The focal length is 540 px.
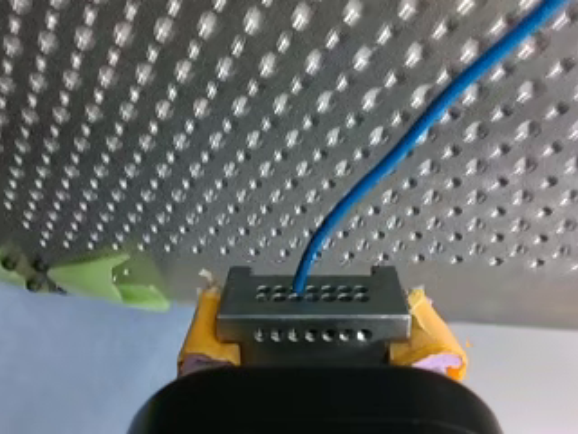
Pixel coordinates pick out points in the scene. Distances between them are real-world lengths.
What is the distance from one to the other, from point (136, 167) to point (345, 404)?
0.815 ft

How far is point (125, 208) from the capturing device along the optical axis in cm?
33.3

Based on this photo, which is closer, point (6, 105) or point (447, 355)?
point (447, 355)

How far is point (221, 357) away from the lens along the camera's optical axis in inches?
4.57

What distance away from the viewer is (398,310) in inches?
4.53

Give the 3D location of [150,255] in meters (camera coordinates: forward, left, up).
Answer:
(0.371, 0.094, -0.026)

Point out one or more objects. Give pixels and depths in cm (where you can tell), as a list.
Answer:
- thin blue cable (423, 127)
- perforated metal table (141, 136): 28.2 cm

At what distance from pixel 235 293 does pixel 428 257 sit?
0.198 meters

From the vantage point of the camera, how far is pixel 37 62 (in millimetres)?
259

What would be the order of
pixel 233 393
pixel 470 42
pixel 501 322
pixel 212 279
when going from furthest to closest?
pixel 212 279
pixel 501 322
pixel 470 42
pixel 233 393

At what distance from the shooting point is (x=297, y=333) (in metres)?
0.117

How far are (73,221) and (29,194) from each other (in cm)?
3.0

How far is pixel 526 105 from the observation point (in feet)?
0.702

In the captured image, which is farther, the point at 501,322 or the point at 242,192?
the point at 501,322

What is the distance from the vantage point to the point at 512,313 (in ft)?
1.061

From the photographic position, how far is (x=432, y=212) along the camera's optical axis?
27.2cm

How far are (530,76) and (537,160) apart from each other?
4.3 cm

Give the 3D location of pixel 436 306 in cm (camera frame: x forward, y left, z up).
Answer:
(33.6, -9.2, -5.6)
